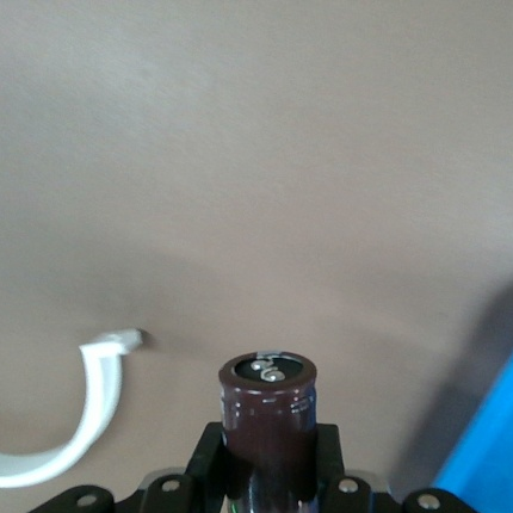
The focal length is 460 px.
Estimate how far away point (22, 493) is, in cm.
32.9
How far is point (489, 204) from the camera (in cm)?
26.6
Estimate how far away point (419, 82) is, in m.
0.253
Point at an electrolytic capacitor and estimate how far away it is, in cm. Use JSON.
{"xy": [269, 458], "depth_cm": 13.1}
